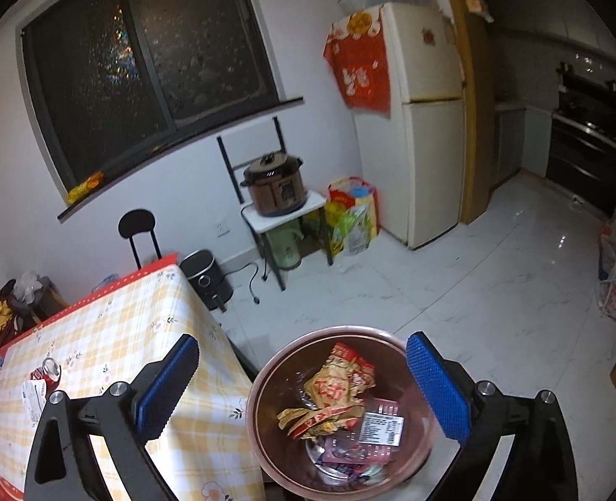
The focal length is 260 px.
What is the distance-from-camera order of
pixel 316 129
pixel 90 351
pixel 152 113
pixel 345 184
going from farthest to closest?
pixel 345 184, pixel 316 129, pixel 152 113, pixel 90 351

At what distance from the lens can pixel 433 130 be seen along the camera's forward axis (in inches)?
41.82

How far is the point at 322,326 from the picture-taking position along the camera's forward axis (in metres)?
1.202

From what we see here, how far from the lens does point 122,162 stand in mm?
1107

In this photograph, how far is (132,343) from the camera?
1.260 feet

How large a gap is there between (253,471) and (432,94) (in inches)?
56.73

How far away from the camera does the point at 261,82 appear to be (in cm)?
131.3

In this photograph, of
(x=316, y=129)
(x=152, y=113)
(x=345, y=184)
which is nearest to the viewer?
(x=152, y=113)

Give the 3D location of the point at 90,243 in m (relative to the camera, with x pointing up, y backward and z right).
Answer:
(0.059, -1.096, -1.261)

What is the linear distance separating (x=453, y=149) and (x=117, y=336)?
5.288 feet

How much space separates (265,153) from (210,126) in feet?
1.171

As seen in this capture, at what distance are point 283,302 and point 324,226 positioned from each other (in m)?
0.469

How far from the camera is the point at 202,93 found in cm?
118.5

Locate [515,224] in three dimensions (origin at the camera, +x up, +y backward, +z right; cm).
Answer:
(20.8, -143.3, 153.0)

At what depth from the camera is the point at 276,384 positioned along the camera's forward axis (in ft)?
1.126

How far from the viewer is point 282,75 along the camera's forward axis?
1.207m

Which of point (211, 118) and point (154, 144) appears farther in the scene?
point (211, 118)

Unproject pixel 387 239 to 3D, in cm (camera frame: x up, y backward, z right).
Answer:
(7.1, -160.0, 50.8)

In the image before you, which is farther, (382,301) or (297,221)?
(297,221)

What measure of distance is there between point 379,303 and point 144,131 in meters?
1.575

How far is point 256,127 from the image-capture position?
4.270 ft

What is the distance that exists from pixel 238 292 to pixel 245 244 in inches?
12.67
